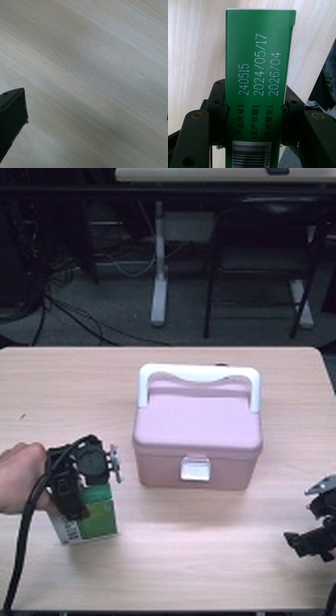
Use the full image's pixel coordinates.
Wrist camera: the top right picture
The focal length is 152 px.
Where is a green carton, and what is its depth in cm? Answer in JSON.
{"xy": [256, 70], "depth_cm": 7.3}
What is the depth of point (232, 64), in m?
0.073
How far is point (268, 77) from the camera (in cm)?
7.3
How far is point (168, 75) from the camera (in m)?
0.241
